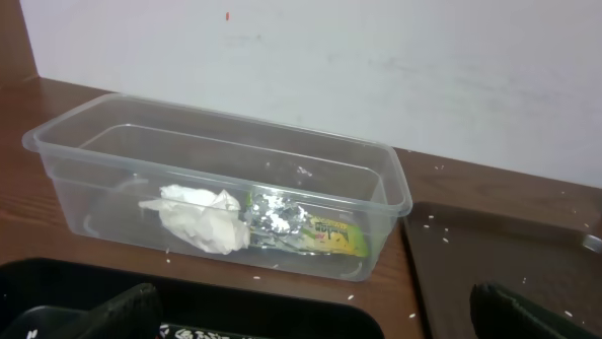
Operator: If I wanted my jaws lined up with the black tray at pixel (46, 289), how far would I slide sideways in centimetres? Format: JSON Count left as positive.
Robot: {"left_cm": 19.7}
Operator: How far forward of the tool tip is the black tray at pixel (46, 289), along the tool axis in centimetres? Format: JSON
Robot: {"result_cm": 10.8}
